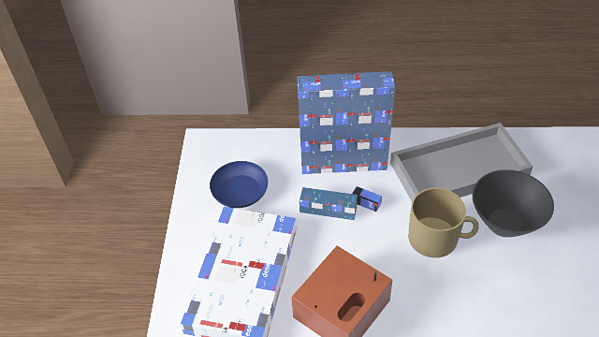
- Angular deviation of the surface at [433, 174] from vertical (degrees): 90
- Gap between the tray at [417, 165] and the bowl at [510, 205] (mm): 29
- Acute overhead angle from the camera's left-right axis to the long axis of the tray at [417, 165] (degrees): 18
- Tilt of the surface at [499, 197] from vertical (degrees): 31
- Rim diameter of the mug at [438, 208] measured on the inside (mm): 91
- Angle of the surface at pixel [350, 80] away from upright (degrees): 90
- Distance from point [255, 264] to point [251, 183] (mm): 213
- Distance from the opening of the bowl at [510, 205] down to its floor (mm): 70
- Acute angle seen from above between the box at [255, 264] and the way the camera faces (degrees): 15
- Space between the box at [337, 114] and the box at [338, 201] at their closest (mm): 64
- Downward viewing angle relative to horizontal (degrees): 49
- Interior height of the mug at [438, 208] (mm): 85
